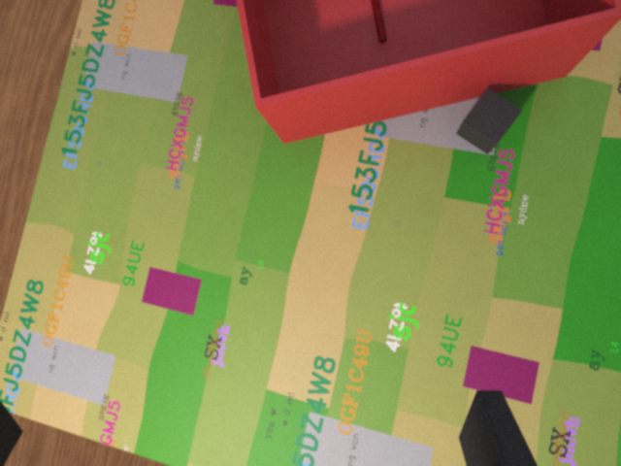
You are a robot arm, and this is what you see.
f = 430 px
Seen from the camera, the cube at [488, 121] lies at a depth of 11 inches.
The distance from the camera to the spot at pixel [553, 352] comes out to 11 inches.
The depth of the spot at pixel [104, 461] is 49 inches.
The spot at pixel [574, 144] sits 12 inches from the camera.
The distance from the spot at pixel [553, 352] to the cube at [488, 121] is 6 inches.
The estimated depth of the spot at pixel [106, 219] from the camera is 14 inches.
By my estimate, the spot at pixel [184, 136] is 14 inches from the camera.
